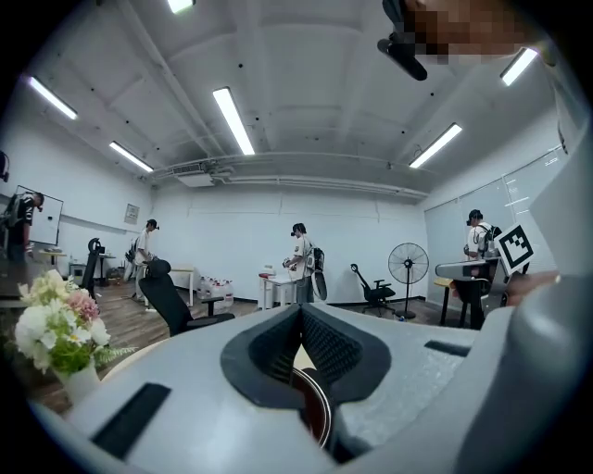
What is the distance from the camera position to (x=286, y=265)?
7.291 feet

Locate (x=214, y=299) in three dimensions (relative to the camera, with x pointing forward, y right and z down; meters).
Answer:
(1.314, -0.901, 0.700)

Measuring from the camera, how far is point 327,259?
3.15 metres

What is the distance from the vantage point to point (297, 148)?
126.65 inches

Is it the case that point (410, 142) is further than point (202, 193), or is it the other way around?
point (202, 193)

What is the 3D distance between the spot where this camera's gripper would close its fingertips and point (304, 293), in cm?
220.8

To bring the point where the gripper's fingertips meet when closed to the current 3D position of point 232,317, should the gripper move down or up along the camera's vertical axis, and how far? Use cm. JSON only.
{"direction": "down", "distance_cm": 83.2}

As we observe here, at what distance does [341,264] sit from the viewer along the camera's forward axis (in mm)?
3132

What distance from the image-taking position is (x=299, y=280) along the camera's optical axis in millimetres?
2160

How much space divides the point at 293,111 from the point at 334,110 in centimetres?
78.6

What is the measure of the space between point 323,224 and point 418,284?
3114 millimetres

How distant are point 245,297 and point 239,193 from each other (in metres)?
2.61

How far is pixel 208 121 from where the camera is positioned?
2.05 metres

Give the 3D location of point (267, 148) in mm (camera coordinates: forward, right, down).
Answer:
(3101, -746, -2151)

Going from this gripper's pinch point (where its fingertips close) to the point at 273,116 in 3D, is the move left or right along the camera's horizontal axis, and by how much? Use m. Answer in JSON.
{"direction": "left", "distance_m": 0.474}

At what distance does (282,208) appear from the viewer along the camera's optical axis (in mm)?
3354

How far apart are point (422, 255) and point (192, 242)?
5.41 metres

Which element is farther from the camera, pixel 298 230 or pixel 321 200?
pixel 321 200

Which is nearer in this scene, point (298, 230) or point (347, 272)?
point (298, 230)

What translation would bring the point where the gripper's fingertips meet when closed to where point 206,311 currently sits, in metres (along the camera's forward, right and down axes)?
(2.090, -1.750, 1.406)

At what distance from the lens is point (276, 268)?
3.10 meters

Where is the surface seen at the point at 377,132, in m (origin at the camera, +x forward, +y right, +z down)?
(2.470, 1.794, -2.304)

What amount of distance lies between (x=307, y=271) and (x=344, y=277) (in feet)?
4.55

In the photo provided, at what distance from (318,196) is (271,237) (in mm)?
1525

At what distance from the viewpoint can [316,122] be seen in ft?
7.99
